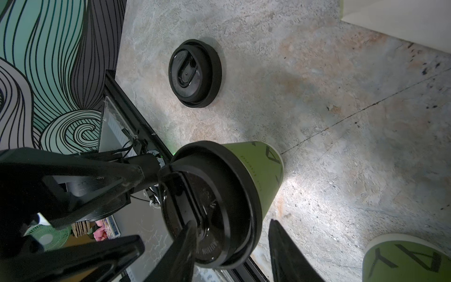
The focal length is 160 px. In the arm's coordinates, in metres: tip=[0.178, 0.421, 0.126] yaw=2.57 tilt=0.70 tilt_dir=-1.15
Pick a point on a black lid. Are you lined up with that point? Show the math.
Black lid: pixel (195, 73)
Where the gripper would land, going straight down: (230, 229)
Error right in the picture ≈ -0.118 m
Error up in the picture ≈ 0.120 m
Picture right, in the arm's axes = (cos(yaw), sin(yaw)) = (cos(2.57), sin(2.57)) = (-0.841, 0.541)
Picture up, in the arm's axes = (-sin(yaw), cos(yaw)) = (-0.541, -0.841)
Move = error right × picture right + error up × picture up = -0.118 × (-0.841, 0.541) + 0.120 × (-0.541, -0.841) = (0.034, -0.165) m
Target = tip + move = (0.178, 0.421) + (0.034, -0.165) = (0.212, 0.256) m
Distance to move = √(0.034² + (-0.165)²) = 0.168 m
Lined up (within 0.02 m)? 0.168 ≥ 0.02, so no
